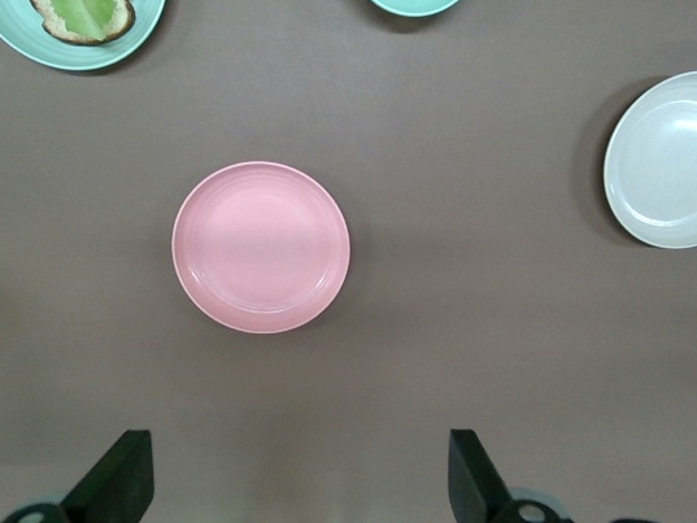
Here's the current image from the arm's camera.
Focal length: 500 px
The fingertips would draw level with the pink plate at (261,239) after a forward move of 16.6 inches.
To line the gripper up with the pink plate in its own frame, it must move 1.5 inches up.
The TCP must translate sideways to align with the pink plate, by 2.9 inches to the left.
